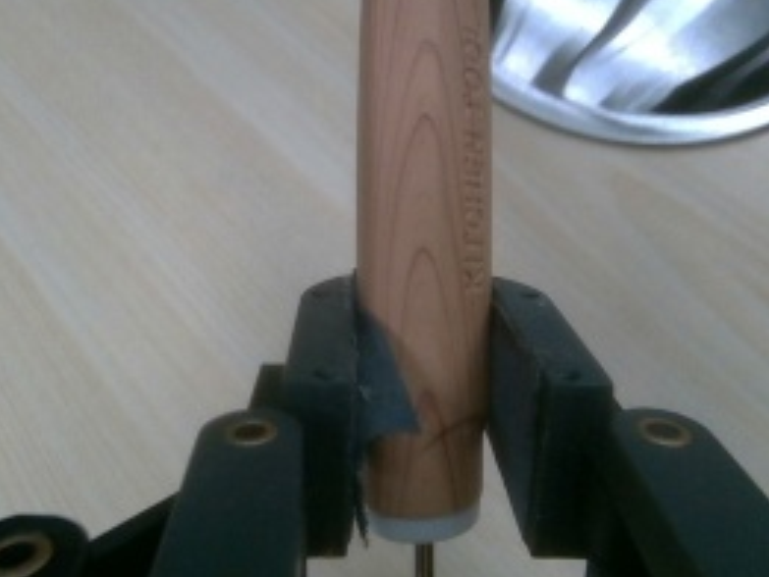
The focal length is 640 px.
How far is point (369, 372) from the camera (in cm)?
9.0
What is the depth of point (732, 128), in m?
0.19
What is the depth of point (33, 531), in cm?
6.1
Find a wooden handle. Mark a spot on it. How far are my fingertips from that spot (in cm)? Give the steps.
Where the fingertips would meet: pixel (408, 334), depth ≈ 11.2 cm
Wooden handle: pixel (422, 272), depth ≈ 9.0 cm
Ahead = object depth - fingertip depth = 9.0 - 11.2 = -2.2 cm
Right of the fingertips ≈ 0.0 cm
Down from the fingertips ≈ -1.0 cm
Distance = √(ahead² + right² + down²) = √((-2.2)² + 0.0² + (-1.0)²) = 2.4 cm
